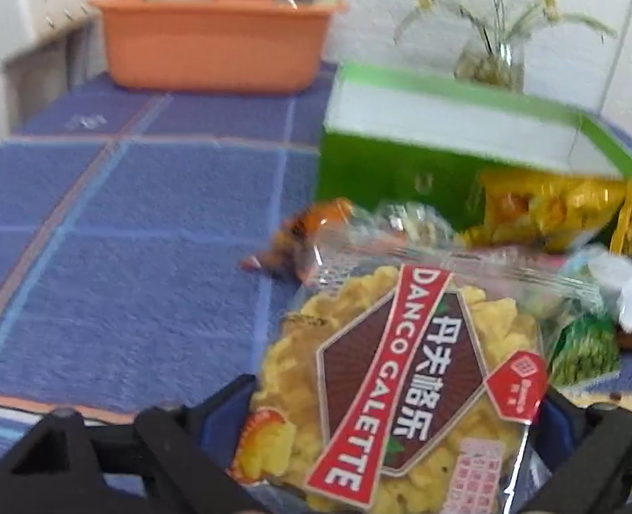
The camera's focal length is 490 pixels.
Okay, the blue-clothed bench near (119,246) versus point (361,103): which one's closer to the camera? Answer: The closer one is the blue-clothed bench near (119,246).
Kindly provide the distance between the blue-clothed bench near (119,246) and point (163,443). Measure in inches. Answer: 10.0 inches or so.
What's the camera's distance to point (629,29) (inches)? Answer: I'd estimate 28.2 inches.
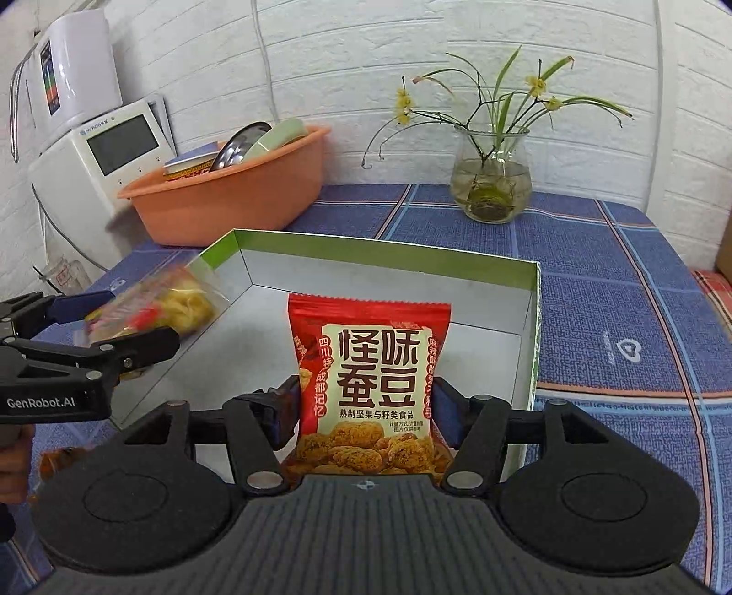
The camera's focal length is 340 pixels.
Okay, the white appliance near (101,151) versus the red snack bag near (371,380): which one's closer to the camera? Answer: The closer one is the red snack bag.
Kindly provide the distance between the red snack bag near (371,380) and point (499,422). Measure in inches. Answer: 2.2 inches or so.
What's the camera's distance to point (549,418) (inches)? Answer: I'd estimate 3.0 inches.
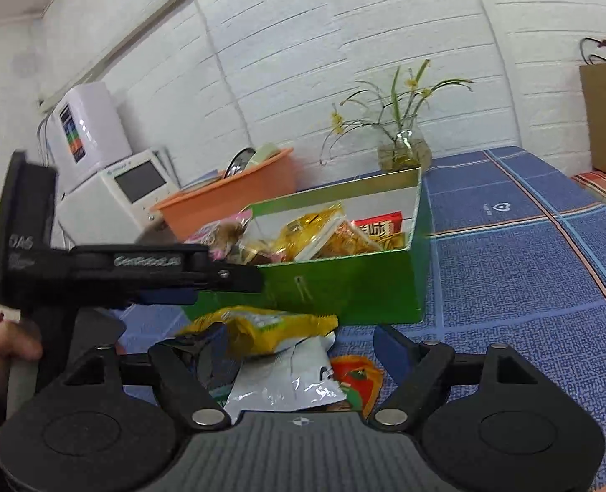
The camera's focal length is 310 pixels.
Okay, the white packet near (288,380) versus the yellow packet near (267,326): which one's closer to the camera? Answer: The closer one is the white packet.
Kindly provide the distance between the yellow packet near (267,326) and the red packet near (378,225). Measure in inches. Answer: 7.2 inches or so.
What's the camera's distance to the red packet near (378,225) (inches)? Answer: I'd estimate 13.1 inches.
